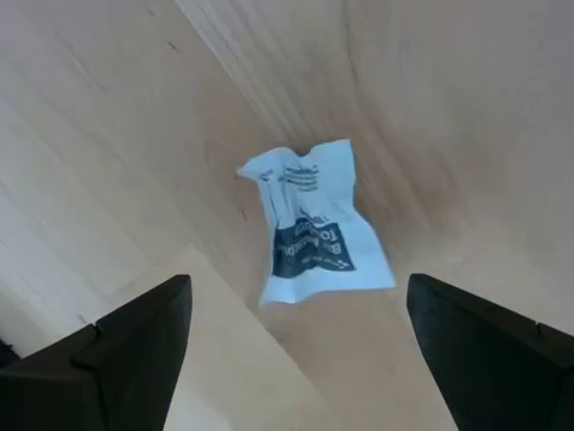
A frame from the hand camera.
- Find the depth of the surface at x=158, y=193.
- approximately 13.3 centimetres
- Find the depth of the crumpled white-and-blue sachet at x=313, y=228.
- approximately 12.4 centimetres
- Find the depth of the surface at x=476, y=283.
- approximately 13.3 centimetres
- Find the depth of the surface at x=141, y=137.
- approximately 12.5 centimetres
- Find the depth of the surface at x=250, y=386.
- approximately 16.2 centimetres
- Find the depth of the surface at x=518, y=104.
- approximately 11.1 centimetres
